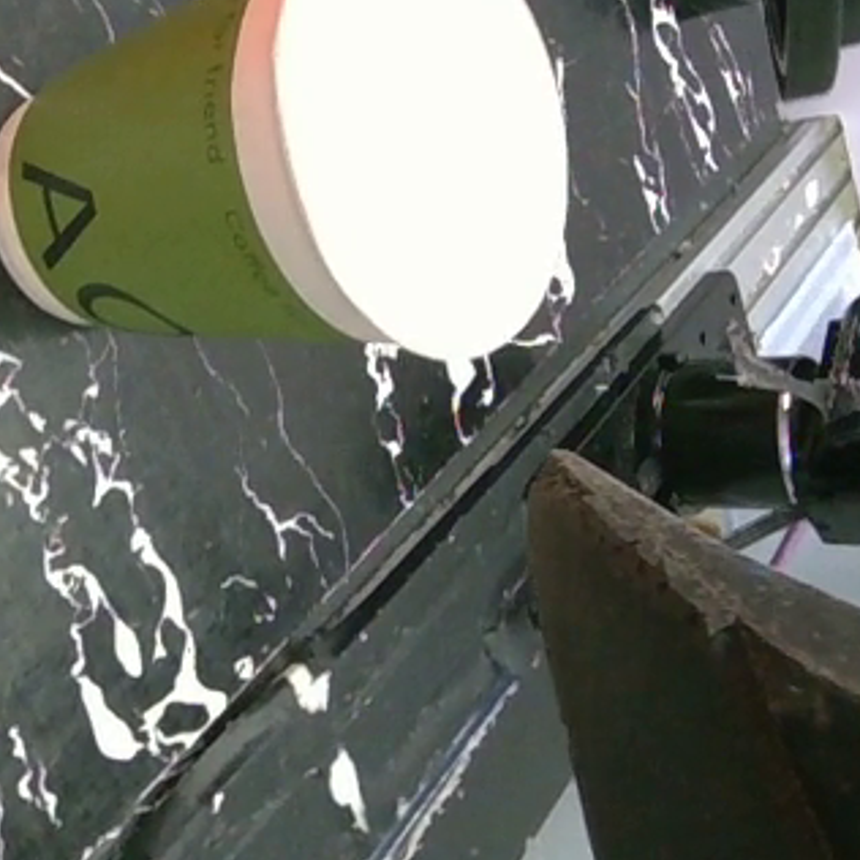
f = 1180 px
Splitting the photo down the middle, which half would be safe to throw away if the cup is needed, right or left? Answer in JSON. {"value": "right"}
Which side of the frame should the arm head for if it wants to avoid the cup: right or left? Answer in JSON. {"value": "right"}
